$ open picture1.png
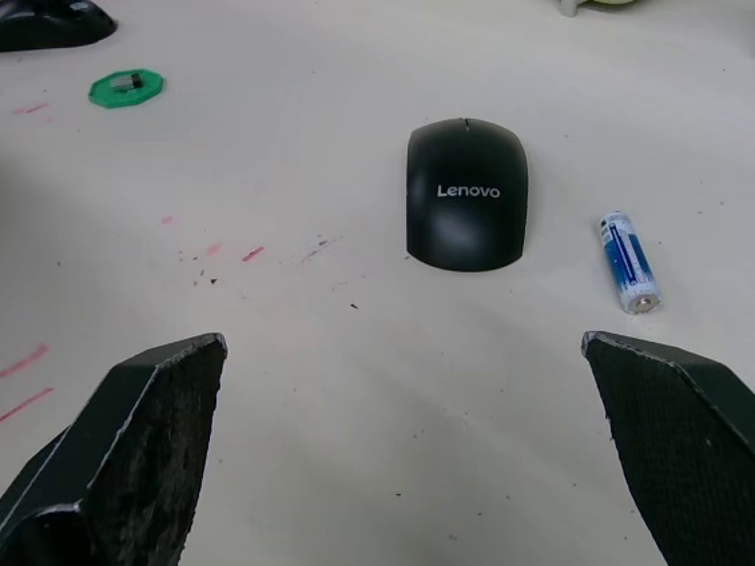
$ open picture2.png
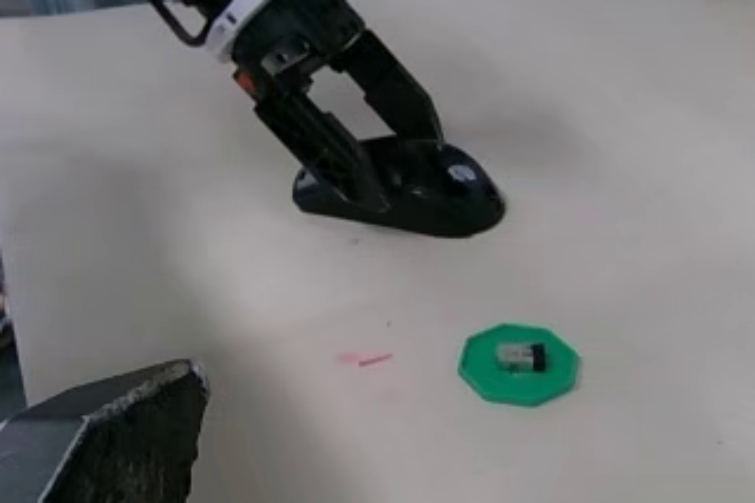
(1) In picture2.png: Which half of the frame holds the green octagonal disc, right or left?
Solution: right
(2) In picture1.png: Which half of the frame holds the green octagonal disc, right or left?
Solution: left
